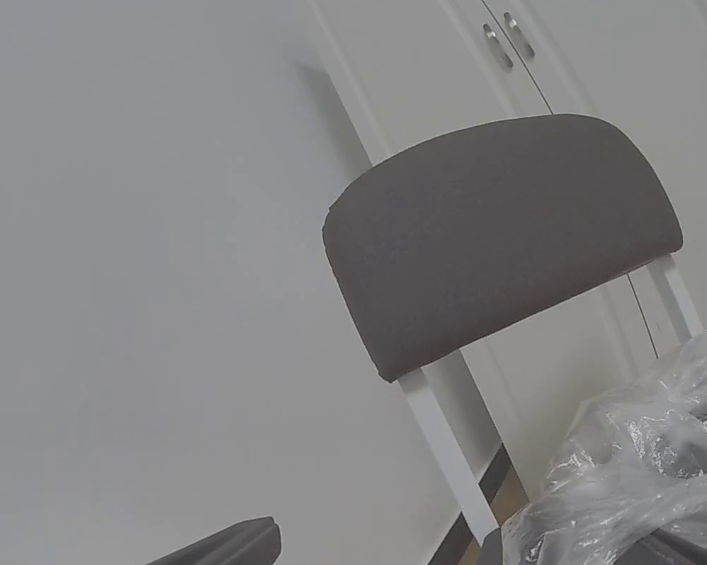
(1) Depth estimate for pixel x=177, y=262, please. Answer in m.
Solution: 0.695
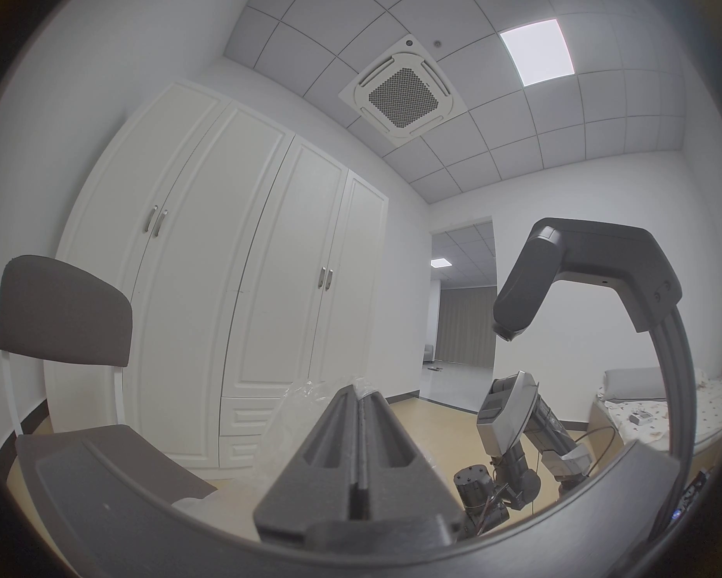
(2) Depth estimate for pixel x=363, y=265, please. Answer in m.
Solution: 1.217
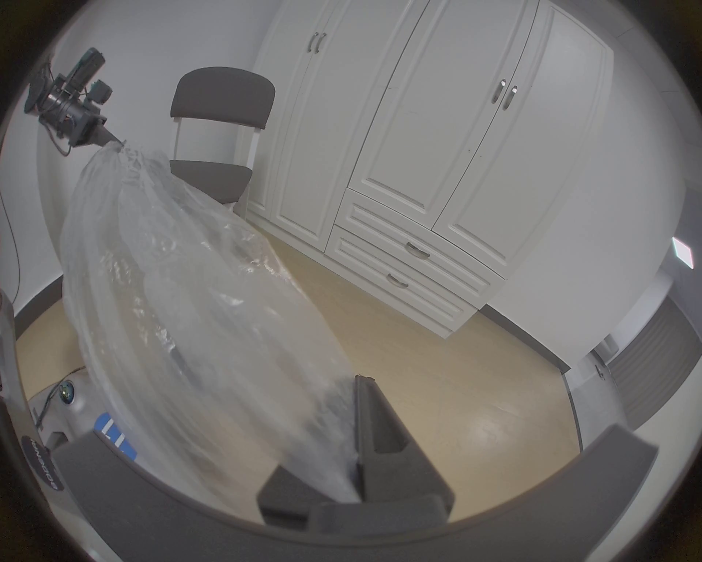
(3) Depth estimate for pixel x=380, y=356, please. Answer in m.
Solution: 0.731
